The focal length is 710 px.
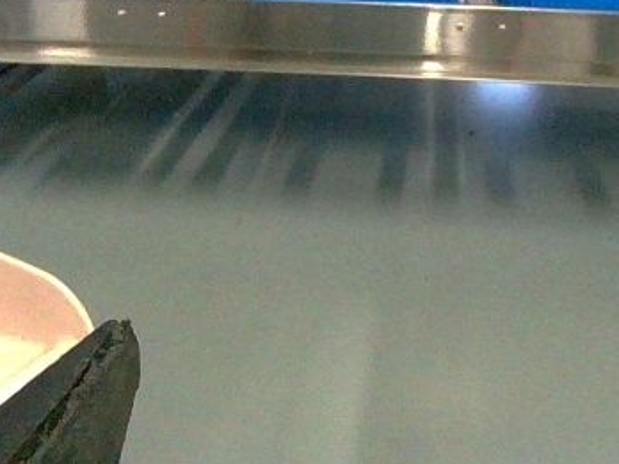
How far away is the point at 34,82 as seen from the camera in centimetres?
171.6

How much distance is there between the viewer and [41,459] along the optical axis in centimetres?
7.8

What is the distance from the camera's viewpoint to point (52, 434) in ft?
0.263

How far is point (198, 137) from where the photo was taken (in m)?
1.443

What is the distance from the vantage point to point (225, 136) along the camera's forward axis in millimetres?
1440

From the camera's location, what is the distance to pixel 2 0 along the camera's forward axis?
1.000 m

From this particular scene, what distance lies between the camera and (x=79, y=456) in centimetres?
8.6

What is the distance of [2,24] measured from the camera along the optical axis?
3.333 feet

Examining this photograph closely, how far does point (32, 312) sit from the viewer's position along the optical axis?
27.3cm
